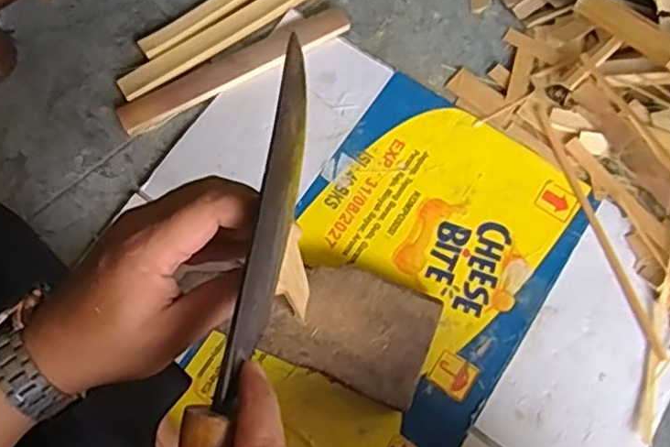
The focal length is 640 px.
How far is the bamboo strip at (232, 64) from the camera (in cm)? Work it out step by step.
Edges: (120, 126), (345, 14)
Actual span ≈ 28.1 cm
Span in pixels = √((345 − 120)² + (126 − 14)²) = 251 px
Distance from the camera = focal length × actual span / span in pixels = 640 × 28.1 / 251 = 71.6 cm
